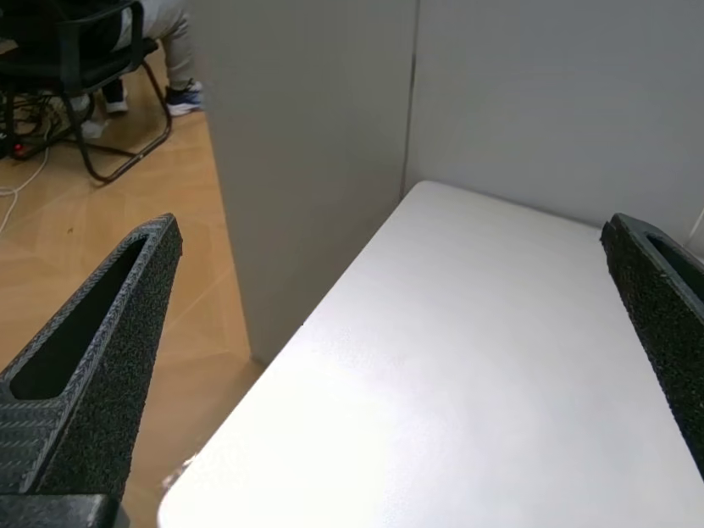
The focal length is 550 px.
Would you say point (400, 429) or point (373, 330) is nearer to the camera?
point (400, 429)

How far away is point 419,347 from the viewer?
60.4 centimetres

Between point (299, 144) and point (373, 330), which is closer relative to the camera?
point (373, 330)

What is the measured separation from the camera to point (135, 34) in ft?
7.405

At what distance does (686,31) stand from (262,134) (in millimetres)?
652

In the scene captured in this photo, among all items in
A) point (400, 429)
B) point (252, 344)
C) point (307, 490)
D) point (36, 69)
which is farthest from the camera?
point (36, 69)

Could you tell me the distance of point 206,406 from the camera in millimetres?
1446

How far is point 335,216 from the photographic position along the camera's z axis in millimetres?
1016

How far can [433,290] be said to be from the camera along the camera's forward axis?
0.666m

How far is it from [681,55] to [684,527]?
0.483m

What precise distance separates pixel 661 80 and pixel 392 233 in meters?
0.370

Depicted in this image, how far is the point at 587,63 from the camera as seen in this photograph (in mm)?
646

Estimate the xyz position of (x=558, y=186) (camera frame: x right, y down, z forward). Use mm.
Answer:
(293, -110, 770)

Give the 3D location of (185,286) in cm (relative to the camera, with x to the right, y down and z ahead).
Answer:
(-54.5, 7.4, 178.9)

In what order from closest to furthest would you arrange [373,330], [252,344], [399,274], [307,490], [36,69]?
[307,490] < [373,330] < [399,274] < [252,344] < [36,69]

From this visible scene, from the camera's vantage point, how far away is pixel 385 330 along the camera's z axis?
2.037 ft

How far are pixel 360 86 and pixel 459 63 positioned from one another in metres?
0.158

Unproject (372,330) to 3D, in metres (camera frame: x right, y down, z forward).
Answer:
(0.023, 0.075, 0.621)

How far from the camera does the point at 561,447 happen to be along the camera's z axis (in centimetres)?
51.3

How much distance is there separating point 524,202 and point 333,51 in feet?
1.183

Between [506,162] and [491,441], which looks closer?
[491,441]

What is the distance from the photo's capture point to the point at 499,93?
2.362ft

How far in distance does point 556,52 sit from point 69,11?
1.906 m
